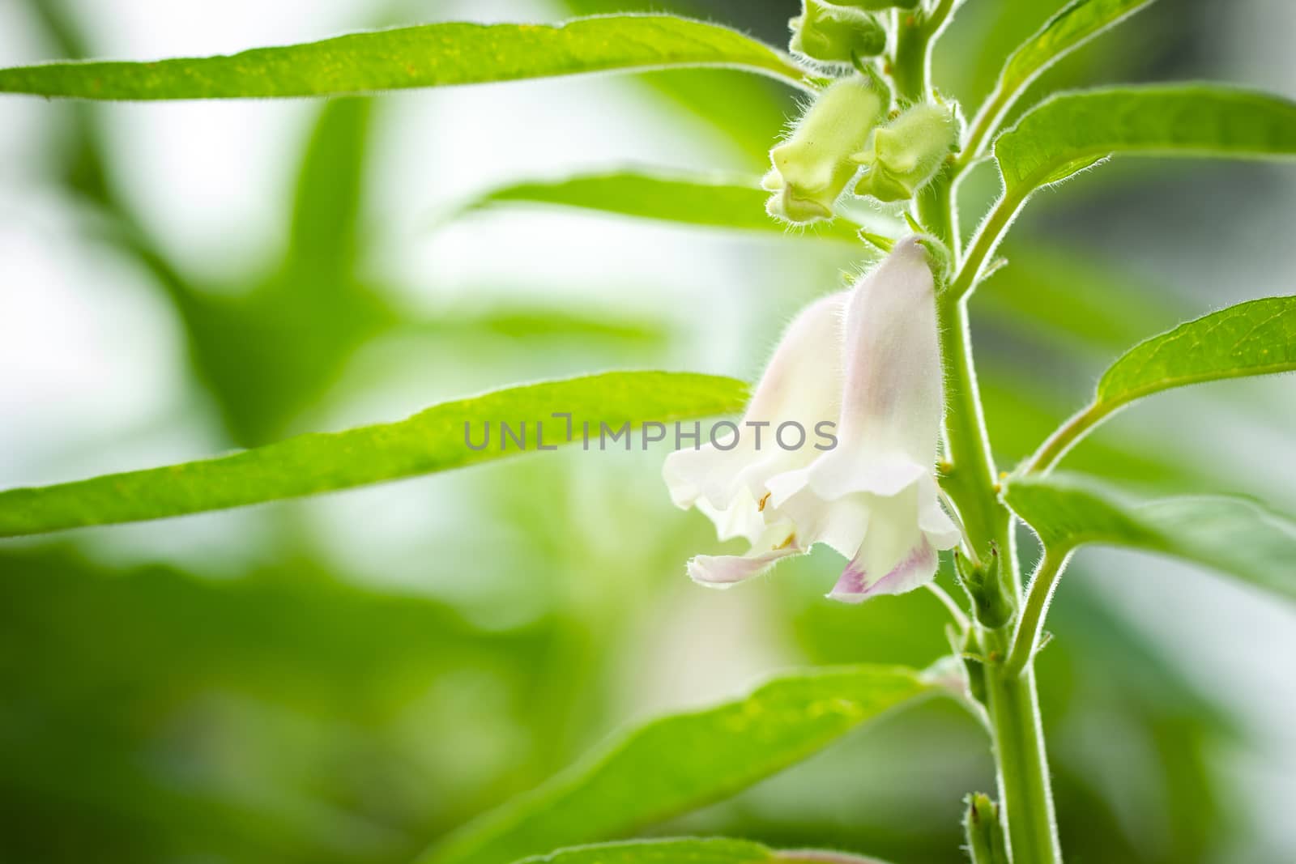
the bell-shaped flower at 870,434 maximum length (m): 0.031
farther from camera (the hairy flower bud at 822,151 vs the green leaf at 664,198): green leaf
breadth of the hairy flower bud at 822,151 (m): 0.006
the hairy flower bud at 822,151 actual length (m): 0.013
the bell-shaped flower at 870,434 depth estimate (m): 0.143
